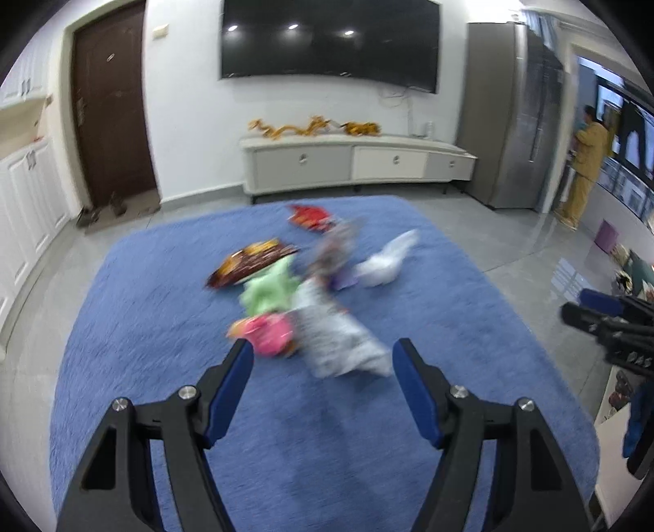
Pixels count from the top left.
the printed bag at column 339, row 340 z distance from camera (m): 0.18
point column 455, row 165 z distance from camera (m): 1.67
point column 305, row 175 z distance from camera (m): 1.37
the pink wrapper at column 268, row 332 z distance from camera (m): 0.20
